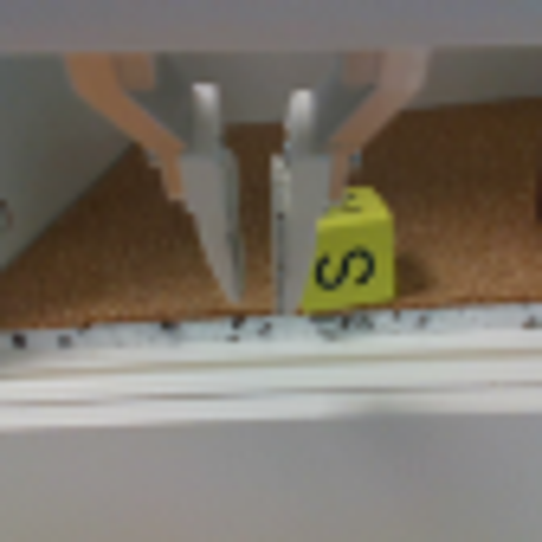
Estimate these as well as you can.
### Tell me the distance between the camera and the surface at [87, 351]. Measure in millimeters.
260 mm

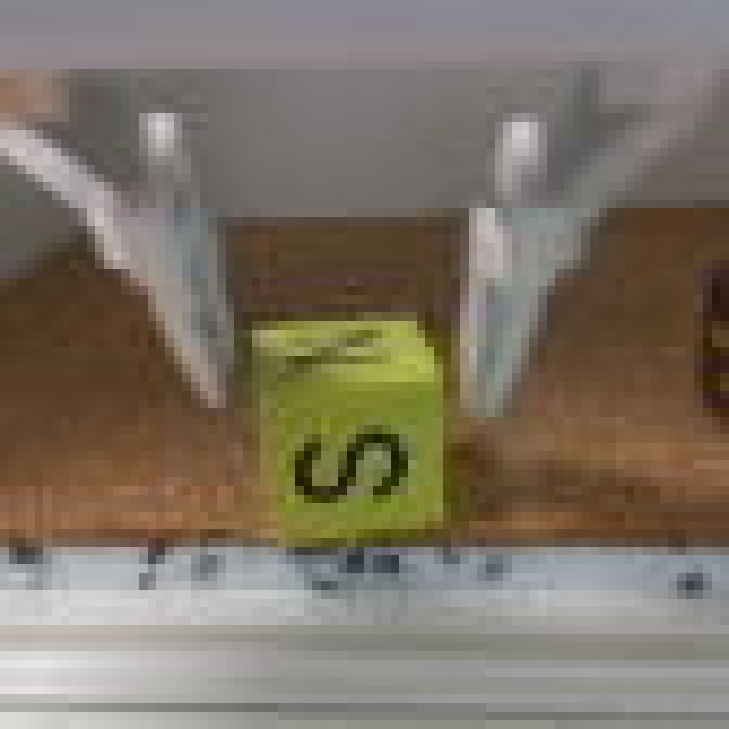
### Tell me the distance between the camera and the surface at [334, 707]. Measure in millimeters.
155 mm

